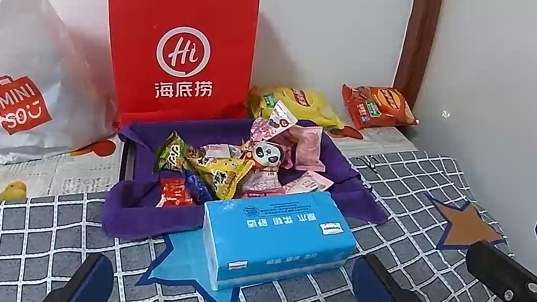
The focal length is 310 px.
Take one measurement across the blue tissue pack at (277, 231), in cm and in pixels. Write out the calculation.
True size ≈ 9.2 cm
Endpoints: (272, 196), (285, 278)
Size in the image = sqrt((285 - 272)^2 + (278 - 196)^2) = 83 px
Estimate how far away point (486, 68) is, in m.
0.479
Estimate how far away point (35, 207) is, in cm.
35.9
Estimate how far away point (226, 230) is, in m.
0.312
